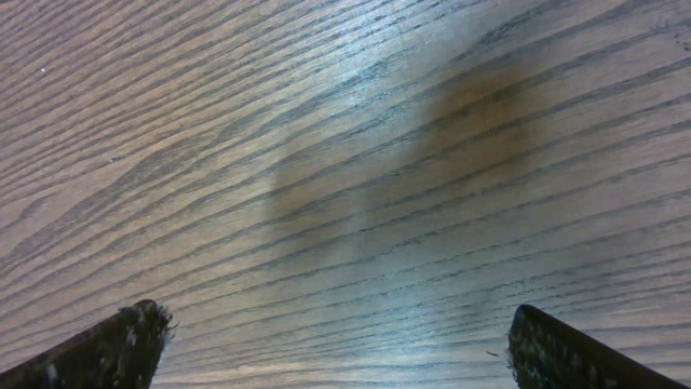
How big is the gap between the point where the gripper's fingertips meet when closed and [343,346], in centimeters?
8.1

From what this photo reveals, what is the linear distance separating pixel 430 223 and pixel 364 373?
8.4 centimetres

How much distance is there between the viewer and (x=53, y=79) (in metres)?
0.158

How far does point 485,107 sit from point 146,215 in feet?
0.519

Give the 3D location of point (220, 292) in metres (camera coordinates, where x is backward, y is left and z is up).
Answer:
(-0.173, 0.060, -0.049)

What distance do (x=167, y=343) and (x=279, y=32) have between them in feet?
0.567

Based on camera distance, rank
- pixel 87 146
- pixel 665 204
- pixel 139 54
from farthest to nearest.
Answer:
pixel 87 146 > pixel 139 54 > pixel 665 204

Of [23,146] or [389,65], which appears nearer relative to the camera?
[389,65]

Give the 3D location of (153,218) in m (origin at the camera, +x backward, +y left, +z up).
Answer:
(-0.169, 0.091, -0.012)

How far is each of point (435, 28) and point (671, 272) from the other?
12.0cm

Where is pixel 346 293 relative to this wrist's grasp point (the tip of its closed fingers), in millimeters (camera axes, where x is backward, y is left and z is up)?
(-62, -2, -10)

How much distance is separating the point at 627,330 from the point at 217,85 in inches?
7.34

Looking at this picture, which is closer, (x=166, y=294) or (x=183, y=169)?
(x=183, y=169)

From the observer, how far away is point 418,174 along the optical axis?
133mm

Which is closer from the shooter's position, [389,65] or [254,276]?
[389,65]

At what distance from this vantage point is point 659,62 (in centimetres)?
10.6

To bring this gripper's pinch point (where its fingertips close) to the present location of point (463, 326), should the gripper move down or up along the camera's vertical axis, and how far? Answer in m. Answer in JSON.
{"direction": "down", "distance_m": 0.022}

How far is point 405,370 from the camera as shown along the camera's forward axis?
162 millimetres

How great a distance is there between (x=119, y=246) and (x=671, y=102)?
0.775ft

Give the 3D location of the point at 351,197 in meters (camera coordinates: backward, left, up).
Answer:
(-0.142, -0.004, -0.002)

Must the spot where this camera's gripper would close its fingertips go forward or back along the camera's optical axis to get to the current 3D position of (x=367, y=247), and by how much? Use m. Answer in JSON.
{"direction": "forward", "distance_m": 0.053}

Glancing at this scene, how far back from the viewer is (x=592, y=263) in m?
0.128

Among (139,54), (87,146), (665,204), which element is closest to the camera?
(665,204)

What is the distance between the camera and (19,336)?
0.223m

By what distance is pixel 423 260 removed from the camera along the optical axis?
0.143m

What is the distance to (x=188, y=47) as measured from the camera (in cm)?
13.9

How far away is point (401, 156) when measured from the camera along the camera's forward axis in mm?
133
